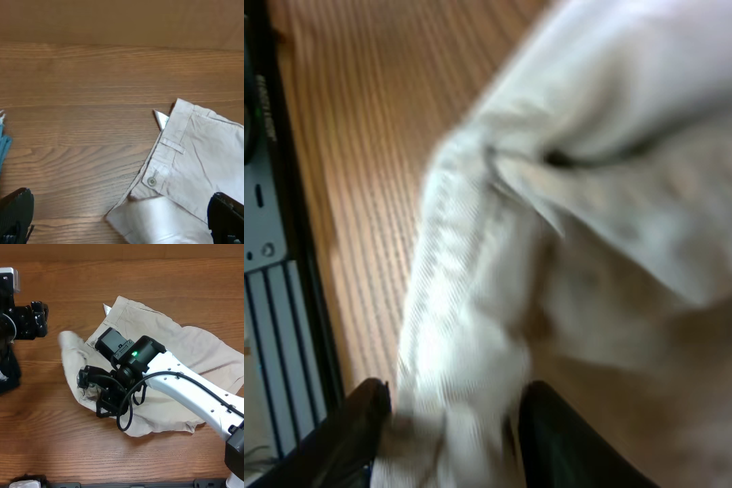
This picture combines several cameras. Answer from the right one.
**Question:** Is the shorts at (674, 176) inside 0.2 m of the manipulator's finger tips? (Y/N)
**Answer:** Y

